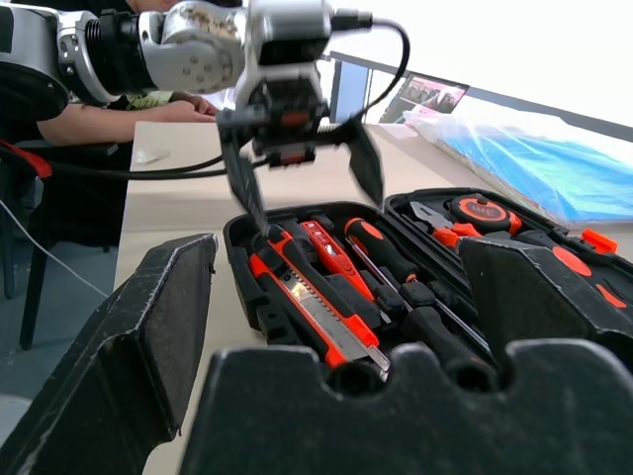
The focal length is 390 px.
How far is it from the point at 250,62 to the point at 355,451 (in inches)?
9.66

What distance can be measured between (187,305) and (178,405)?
0.02 meters

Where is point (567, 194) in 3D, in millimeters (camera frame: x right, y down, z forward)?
(299, -46, 460)

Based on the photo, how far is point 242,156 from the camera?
0.25m

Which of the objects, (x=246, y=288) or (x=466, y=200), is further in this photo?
(x=466, y=200)

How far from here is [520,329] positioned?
0.07 metres

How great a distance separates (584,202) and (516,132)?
0.28m

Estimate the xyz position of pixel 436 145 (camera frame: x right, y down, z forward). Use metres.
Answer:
(0.203, -0.144, 0.644)

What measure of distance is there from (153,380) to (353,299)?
19.4cm

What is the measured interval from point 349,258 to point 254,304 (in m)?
0.09

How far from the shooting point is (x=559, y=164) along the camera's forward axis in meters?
0.58

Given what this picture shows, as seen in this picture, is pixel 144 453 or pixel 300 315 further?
pixel 300 315

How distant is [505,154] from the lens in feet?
1.79

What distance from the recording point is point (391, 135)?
0.69 m

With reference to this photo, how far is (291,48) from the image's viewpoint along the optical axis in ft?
0.73

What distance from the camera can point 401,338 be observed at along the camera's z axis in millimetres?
237

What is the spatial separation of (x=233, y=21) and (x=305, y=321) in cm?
22.2

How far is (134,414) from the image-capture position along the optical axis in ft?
0.20

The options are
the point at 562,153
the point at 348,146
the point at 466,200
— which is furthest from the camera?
the point at 562,153

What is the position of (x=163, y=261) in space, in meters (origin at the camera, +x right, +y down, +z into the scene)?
(-0.028, 0.005, 0.072)

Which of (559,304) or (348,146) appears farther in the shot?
(348,146)

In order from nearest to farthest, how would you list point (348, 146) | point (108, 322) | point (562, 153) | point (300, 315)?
point (108, 322), point (300, 315), point (348, 146), point (562, 153)

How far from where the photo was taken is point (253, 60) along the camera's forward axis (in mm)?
239
